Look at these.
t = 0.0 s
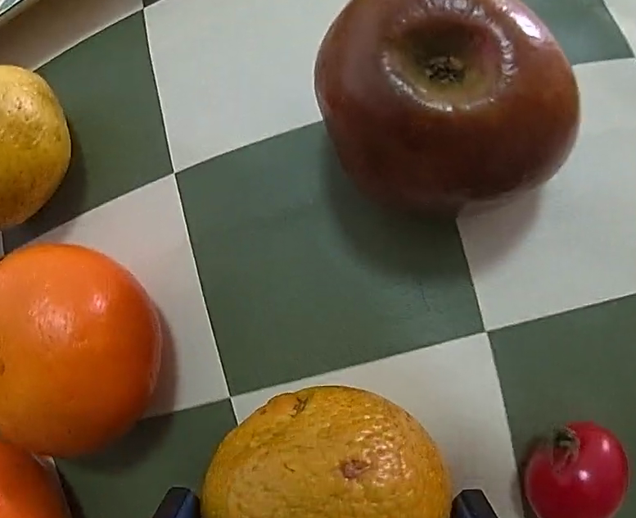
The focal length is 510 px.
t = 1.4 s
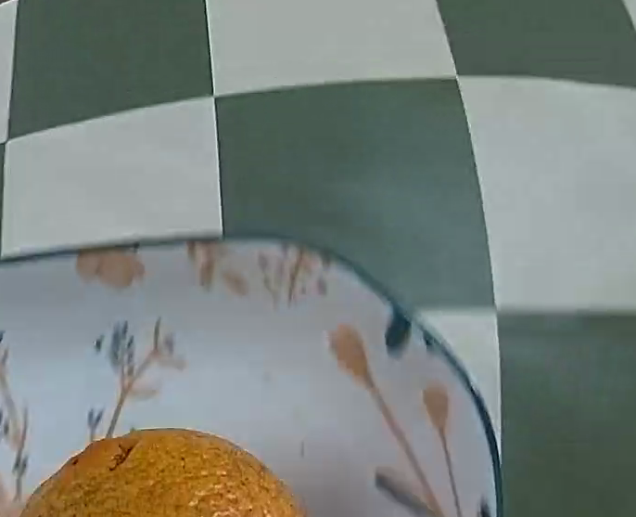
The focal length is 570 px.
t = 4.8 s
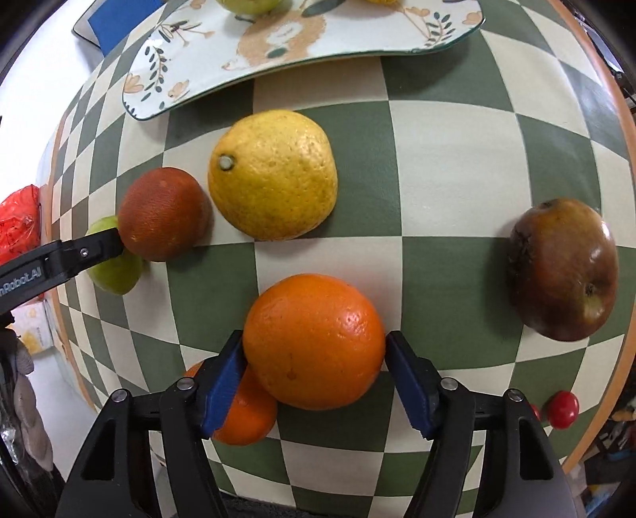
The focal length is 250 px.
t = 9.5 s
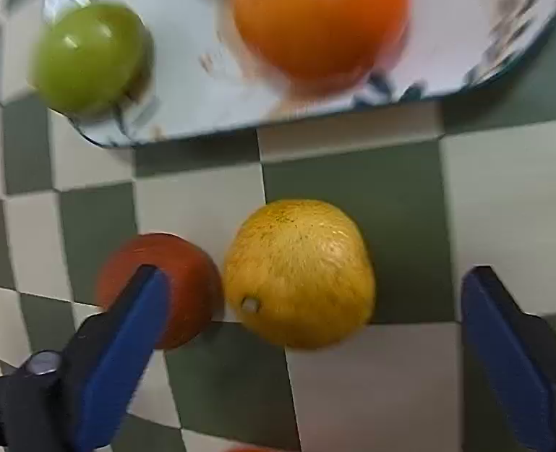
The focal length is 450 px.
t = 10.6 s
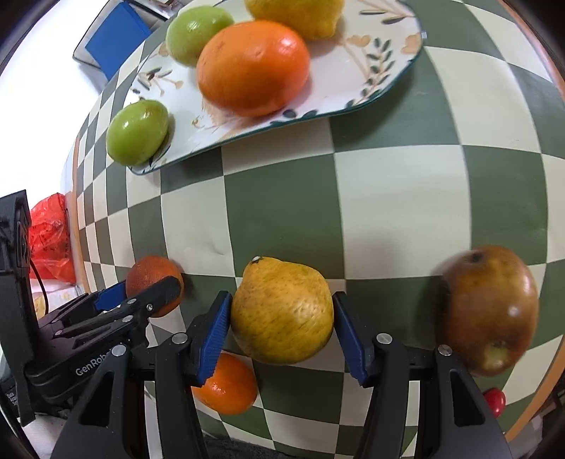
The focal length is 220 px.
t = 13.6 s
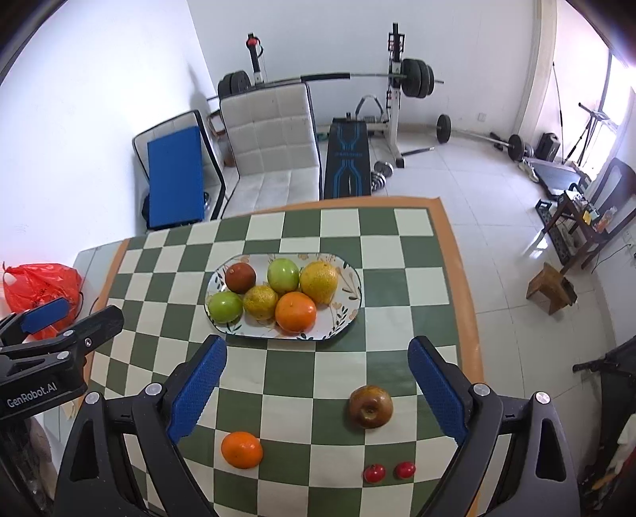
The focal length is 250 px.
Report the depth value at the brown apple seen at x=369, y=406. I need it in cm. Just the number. 28
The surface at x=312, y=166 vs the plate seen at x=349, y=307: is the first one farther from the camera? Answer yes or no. Yes.
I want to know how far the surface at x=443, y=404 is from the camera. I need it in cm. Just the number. 7
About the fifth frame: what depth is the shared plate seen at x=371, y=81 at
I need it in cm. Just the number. 9
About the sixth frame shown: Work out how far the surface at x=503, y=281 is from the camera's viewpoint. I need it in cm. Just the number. 114
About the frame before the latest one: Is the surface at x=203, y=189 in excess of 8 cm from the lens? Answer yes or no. Yes.
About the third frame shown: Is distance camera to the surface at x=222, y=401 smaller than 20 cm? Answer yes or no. Yes.
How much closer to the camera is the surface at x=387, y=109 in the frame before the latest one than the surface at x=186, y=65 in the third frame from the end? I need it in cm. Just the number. 10
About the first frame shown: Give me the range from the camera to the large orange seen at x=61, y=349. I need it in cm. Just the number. 12
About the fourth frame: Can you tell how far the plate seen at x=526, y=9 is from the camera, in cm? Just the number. 12
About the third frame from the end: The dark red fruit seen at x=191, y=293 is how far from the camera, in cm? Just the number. 19
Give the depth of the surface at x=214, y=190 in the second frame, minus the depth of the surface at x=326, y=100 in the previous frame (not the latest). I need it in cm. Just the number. 8
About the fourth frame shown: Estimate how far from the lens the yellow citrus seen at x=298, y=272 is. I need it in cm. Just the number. 14
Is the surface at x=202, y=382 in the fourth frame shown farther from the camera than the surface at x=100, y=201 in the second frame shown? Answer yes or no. Yes.
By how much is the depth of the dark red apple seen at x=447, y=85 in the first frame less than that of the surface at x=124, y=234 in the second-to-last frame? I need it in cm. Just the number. 13
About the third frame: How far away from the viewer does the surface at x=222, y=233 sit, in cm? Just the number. 14
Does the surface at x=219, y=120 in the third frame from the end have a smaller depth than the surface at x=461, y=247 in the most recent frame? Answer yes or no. Yes.
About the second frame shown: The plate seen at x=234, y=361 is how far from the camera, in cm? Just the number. 15
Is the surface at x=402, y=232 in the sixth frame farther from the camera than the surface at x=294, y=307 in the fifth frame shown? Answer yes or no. Yes.
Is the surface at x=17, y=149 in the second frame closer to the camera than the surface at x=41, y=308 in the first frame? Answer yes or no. No.
